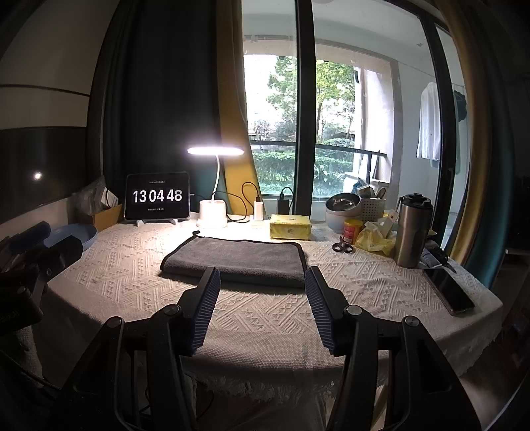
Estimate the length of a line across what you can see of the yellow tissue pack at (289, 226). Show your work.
Physical span: about 11.9 cm
Edge pixels: (269, 226), (311, 228)
Span in the image = sqrt((311 - 269)^2 + (228 - 226)^2) = 42 px
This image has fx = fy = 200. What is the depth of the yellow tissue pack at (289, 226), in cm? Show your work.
Depth = focal length * physical span / span in the image = 200 * 11.9 / 42 = 56.7 cm
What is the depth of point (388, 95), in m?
1.842
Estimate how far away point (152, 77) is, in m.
0.578
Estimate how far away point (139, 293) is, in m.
0.306
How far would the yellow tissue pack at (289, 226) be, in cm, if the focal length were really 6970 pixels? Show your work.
Depth = focal length * physical span / span in the image = 6970 * 11.9 / 42 = 1974.8 cm
